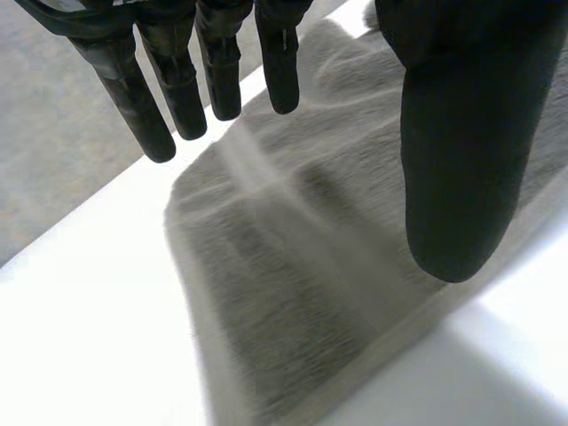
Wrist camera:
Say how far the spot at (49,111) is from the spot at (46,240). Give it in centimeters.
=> 21.5
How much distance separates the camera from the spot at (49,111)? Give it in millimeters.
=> 572
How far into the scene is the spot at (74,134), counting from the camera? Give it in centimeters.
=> 59.8
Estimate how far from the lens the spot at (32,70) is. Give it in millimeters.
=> 546
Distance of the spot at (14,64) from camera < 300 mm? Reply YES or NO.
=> NO
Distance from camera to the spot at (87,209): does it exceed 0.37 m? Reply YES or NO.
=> YES
